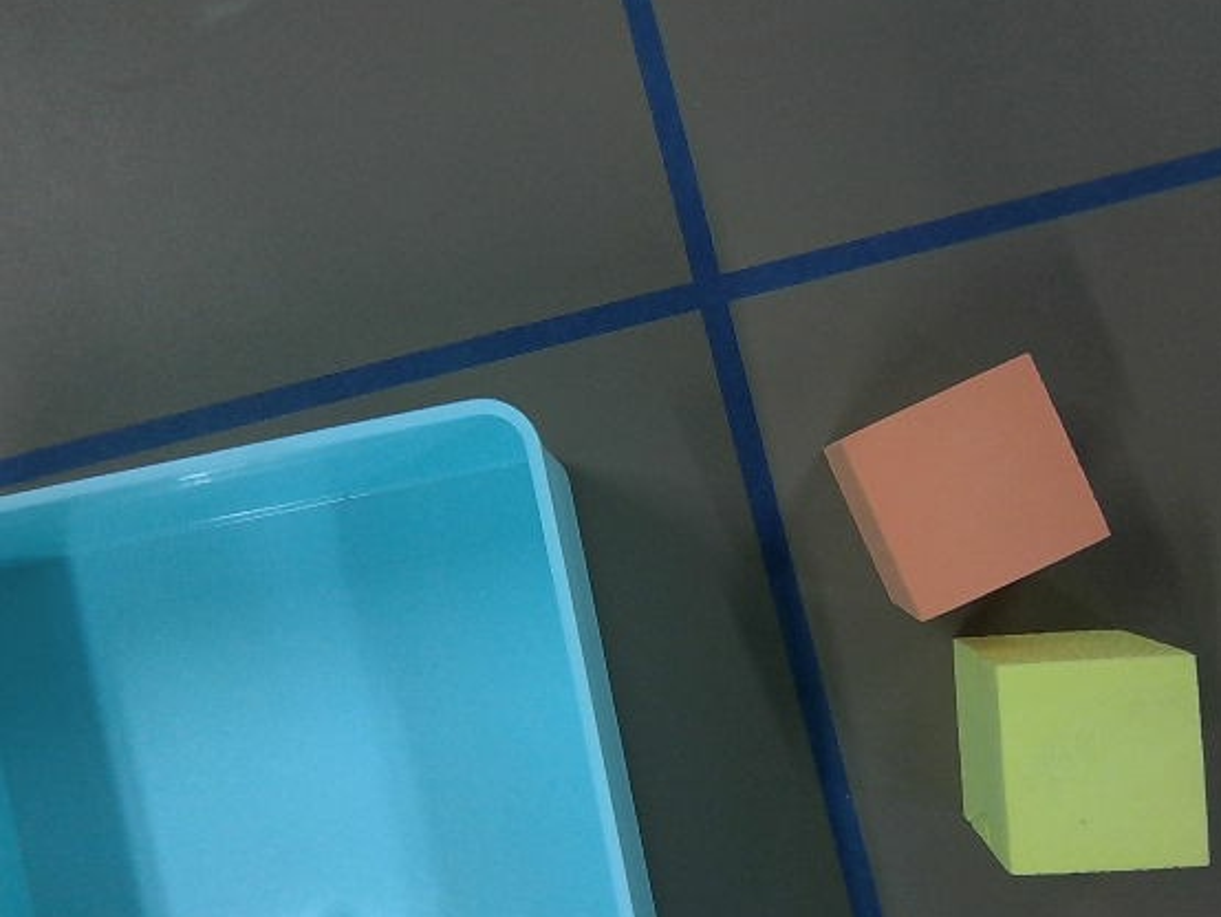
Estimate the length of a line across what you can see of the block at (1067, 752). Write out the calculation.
Actual span ≈ 7.7 cm
Edges: (962, 759), (1199, 744)
Apparent span = sqrt((1199 - 962)^2 + (759 - 744)^2) = 237 px
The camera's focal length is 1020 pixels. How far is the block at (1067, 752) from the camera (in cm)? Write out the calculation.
Depth = focal length * actual span / apparent span = 1020 * 7.7 / 237 = 33.1 cm
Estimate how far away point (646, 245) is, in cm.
37.1
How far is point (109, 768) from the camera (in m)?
0.38
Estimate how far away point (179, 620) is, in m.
0.37
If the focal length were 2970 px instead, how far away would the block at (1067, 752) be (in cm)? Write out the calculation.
Depth = focal length * actual span / apparent span = 2970 * 7.7 / 237 = 96.5 cm
